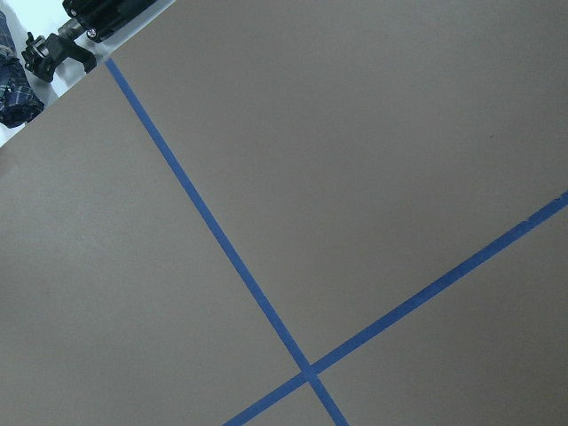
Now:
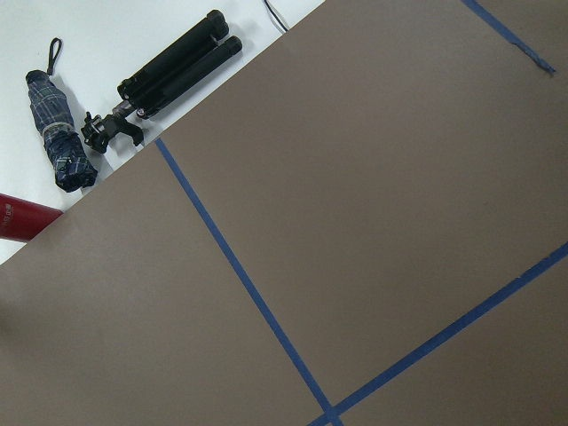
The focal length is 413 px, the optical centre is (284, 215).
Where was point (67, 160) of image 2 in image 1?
[6, 88]
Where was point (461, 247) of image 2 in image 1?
[461, 186]
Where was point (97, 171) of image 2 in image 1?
[43, 104]
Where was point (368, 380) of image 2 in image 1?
[351, 335]
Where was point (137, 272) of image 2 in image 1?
[87, 216]
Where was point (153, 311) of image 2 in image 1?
[107, 260]
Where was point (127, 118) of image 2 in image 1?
[76, 41]
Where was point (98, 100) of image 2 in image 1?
[43, 21]
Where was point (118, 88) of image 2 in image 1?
[63, 3]
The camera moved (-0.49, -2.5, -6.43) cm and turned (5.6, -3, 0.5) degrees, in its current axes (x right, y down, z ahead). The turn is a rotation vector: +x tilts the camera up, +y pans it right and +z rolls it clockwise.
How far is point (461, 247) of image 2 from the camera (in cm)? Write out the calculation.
In image 1: (461, 186)
Lens distortion: small
Without the rotation = (461, 186) rotated by (-5.6, 3, -0.5) degrees = (487, 225)
Parallax in x = 487 - 461 = 26 px
Pixels from centre = 487 - 284 = 203 px
Depth = (focal length × move right - pixels from centre × move ahead) / parallax = (413 × (-0.49) - 203 × (-6.43)) / 26 = (-202.37 - (-1305.29)) / 26 = 1102.92 / 26 = 42.4 cm
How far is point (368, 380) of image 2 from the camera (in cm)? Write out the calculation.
In image 1: (351, 335)
Lens distortion: small
Without the rotation = (351, 335) rotated by (-5.6, 3, -0.5) degrees = (377, 381)
Parallax in x = 377 - 368 = 9 px, too small to triangulate
Depth ≈ 42.7 cm
